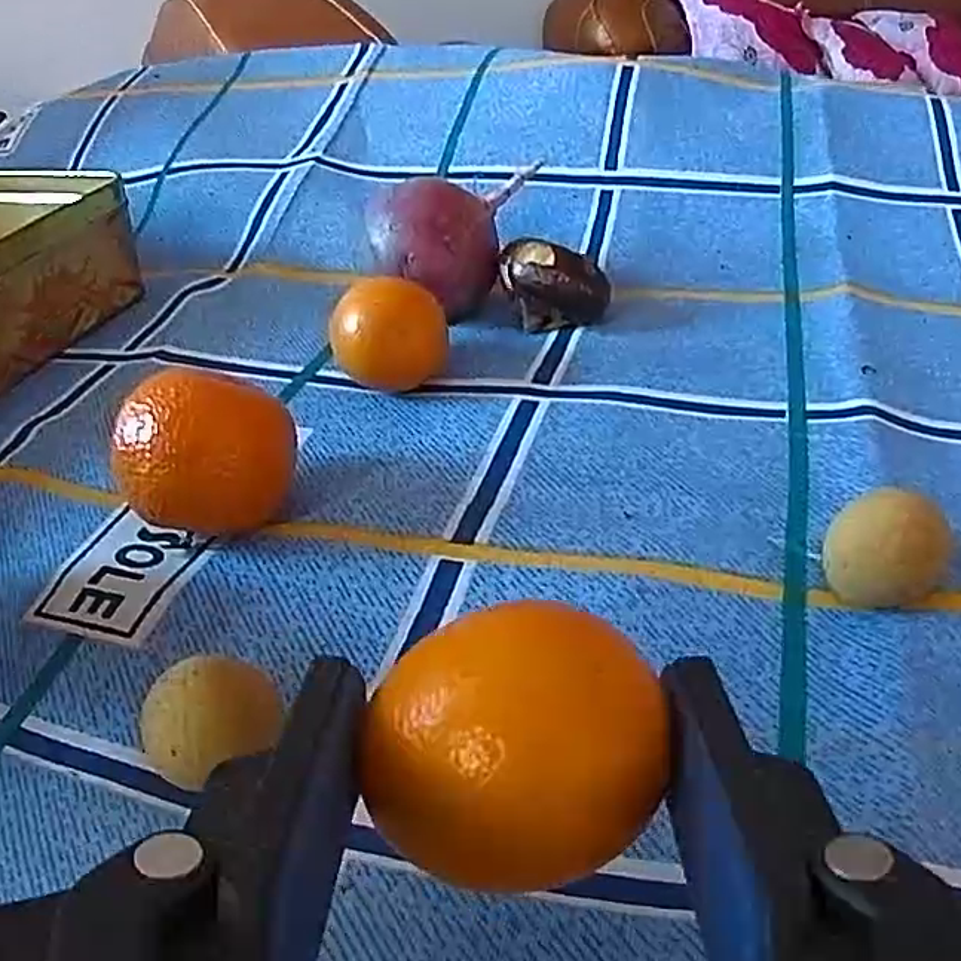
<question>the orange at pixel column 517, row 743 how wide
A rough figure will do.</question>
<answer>4 centimeters</answer>
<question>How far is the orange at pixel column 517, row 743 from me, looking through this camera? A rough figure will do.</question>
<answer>10 centimeters</answer>
